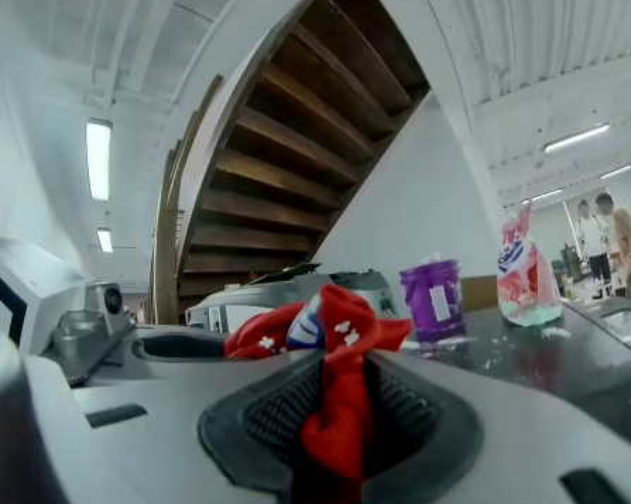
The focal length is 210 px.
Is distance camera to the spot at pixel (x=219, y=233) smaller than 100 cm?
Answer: no
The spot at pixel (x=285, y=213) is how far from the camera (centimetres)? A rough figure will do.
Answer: 172 cm
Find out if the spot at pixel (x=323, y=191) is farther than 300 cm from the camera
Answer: no
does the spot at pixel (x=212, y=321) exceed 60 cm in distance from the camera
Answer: yes
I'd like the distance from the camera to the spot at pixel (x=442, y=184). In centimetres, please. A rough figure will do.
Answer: 139 cm
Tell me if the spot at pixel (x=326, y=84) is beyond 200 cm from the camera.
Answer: no
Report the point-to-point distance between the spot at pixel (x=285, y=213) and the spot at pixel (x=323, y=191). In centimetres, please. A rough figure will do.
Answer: 38 cm
